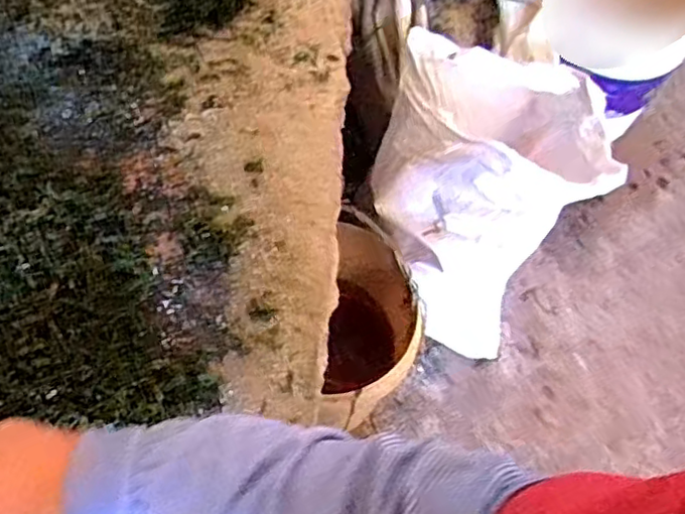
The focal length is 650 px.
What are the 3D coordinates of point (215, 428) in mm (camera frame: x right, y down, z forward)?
(-64, 86, 313)

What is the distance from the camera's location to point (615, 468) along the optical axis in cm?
141.2

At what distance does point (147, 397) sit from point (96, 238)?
0.180 m

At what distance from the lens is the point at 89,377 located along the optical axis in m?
0.501

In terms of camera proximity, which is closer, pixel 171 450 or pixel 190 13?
pixel 171 450

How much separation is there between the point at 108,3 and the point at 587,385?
1234mm

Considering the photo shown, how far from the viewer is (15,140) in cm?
66.6

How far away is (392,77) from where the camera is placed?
110.3cm

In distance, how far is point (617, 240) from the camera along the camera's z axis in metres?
1.683

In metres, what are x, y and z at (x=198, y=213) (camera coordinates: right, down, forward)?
(-0.145, -0.044, 0.641)

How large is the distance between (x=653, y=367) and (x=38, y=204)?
4.434 ft

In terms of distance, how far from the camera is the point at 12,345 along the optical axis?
0.537 meters

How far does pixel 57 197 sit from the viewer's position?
2.014ft

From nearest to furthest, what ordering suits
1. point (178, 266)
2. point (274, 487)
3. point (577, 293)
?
point (274, 487)
point (178, 266)
point (577, 293)

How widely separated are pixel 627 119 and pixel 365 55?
1.027 meters

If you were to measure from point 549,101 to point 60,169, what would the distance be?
2.667 feet

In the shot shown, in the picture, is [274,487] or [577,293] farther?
[577,293]

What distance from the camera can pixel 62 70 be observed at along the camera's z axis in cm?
71.6

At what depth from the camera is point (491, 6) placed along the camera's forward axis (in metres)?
1.220

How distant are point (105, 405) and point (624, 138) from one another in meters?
1.790

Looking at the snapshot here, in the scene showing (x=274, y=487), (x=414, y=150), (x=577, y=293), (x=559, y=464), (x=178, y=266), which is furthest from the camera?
(x=577, y=293)

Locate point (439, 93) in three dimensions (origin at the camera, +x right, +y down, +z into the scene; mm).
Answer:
(157, -269, 1124)

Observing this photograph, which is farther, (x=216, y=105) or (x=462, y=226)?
(x=462, y=226)
